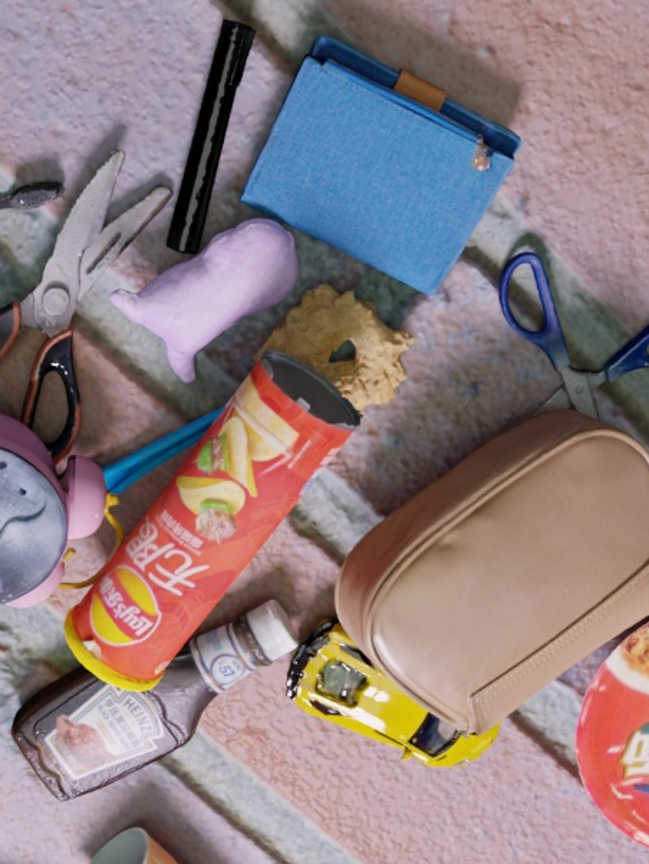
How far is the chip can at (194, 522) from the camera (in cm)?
78.1
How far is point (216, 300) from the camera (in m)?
0.761
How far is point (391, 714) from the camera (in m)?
0.854
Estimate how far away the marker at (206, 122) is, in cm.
75.9
